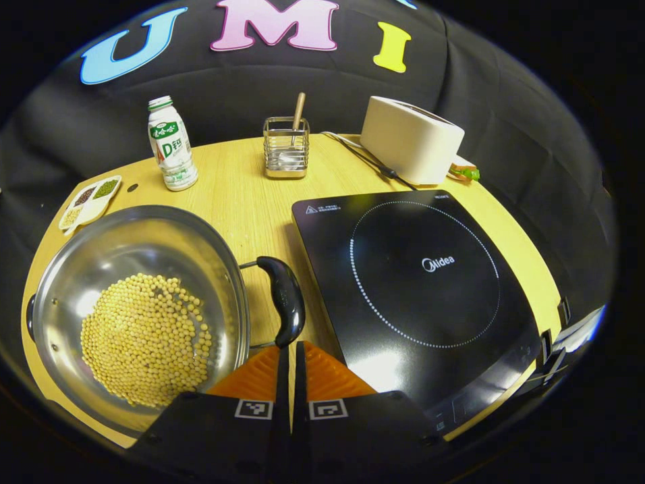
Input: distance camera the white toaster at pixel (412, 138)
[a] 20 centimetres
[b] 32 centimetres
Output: b
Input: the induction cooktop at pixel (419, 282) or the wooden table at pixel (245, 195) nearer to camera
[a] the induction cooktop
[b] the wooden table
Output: a
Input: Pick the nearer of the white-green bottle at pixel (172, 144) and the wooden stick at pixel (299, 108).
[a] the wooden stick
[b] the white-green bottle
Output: b
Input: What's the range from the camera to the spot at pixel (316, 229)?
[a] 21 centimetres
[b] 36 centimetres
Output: a
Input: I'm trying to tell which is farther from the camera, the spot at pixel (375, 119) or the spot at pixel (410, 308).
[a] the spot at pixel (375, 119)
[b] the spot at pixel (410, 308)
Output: a
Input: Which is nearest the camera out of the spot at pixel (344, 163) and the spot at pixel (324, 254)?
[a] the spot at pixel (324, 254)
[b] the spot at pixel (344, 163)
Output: a
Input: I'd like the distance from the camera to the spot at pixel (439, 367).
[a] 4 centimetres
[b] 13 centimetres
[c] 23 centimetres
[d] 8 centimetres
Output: b
